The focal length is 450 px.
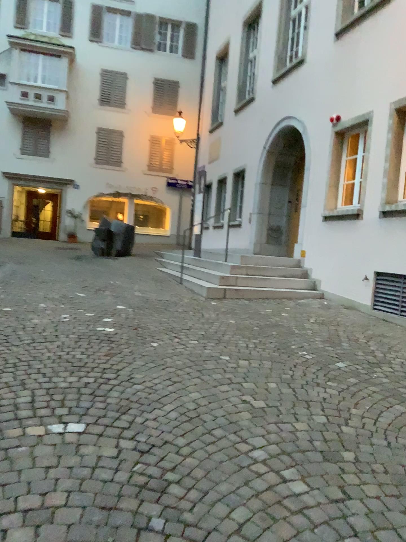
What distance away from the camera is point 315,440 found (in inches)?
105

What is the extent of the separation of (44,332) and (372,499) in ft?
10.6

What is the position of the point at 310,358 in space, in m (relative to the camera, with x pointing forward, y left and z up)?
(4.21, -1.02, -0.87)

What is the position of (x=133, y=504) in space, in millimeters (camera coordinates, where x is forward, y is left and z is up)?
(1979, 306, -1057)

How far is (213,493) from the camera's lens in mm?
2113

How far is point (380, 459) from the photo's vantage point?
2.51 m

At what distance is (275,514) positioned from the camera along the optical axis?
2.01 m

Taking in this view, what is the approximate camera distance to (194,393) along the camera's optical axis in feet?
10.6

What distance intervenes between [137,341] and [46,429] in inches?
73.0

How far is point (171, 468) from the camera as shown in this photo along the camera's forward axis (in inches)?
90.0

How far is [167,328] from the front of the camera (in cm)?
487

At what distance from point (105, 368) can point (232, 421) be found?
4.00 feet

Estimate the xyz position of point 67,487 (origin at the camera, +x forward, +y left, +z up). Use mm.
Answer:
(2053, 618, -1019)

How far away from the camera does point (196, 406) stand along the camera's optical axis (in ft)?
9.93

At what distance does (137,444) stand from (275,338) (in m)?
2.56

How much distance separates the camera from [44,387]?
3.10 m

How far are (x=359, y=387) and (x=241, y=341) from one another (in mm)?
1362
